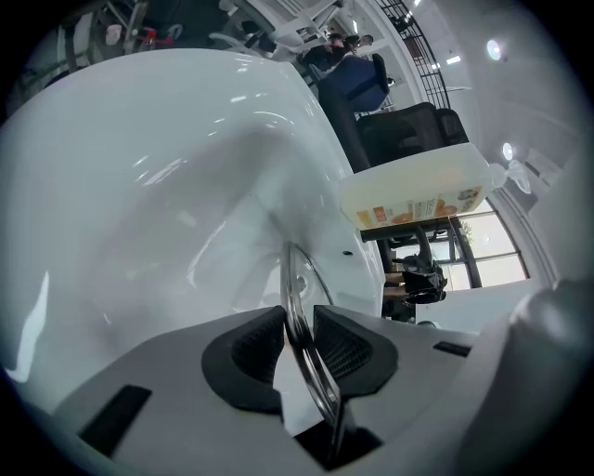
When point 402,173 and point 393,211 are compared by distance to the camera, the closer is point 402,173.
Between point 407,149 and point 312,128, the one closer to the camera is point 312,128.
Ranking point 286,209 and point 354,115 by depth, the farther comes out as point 354,115.
